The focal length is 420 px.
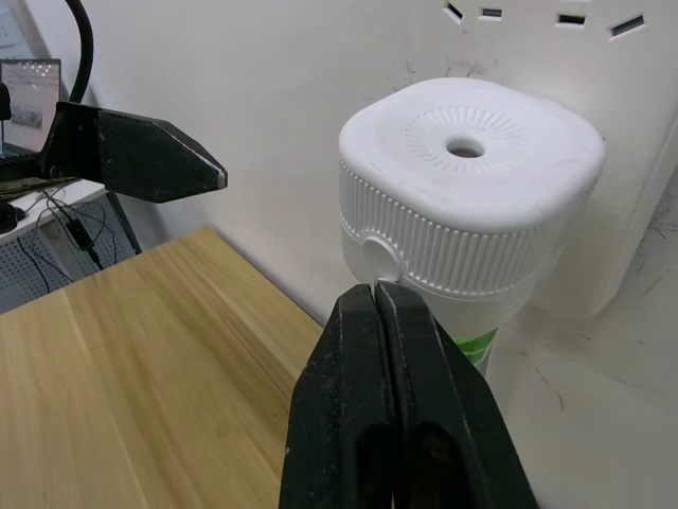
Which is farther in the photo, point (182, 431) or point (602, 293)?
point (182, 431)

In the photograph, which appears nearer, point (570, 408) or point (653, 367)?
point (653, 367)

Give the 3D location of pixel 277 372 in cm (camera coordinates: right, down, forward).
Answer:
(-5.6, 10.4, 37.1)

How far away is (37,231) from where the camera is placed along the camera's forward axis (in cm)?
82.7

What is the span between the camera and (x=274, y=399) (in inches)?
13.76

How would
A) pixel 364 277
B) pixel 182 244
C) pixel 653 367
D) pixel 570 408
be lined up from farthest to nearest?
pixel 182 244 > pixel 570 408 > pixel 653 367 > pixel 364 277

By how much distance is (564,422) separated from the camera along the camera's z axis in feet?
0.691

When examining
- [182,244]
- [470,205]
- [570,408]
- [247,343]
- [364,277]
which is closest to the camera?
[470,205]

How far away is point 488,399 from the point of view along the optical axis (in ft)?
0.207

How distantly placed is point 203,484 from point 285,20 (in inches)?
12.43

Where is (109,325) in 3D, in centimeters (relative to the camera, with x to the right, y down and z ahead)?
(-24.7, 7.4, 44.0)

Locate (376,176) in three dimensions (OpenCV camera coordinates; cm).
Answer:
(0.9, -1.8, 9.6)

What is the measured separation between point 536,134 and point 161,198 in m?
0.120

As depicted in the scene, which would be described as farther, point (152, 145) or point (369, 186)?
point (152, 145)

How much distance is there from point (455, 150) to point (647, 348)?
0.114 metres

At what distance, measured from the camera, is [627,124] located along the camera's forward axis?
4.16 inches

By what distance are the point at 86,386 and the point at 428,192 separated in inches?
15.98

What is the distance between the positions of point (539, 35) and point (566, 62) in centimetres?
1.0

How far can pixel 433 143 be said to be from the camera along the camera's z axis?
10.3cm

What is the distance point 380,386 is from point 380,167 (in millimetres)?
53

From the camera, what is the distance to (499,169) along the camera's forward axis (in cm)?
9.4

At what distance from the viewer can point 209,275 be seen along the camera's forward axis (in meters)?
0.495

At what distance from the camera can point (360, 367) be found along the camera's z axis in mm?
65
